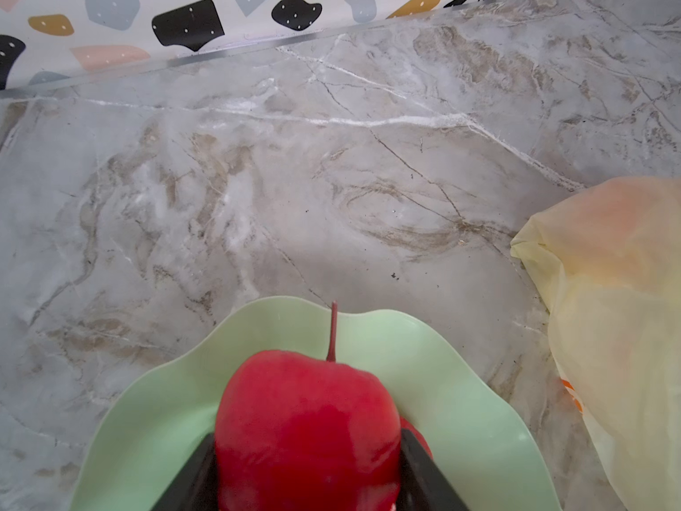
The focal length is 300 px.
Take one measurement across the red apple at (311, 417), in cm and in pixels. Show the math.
Physical size: about 4.9 cm
Opposite edges: (216, 417), (399, 417)
Apparent size = 399 - 216 = 183 px
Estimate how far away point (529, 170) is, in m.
0.263
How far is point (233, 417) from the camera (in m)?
0.076
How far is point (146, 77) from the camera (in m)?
0.244
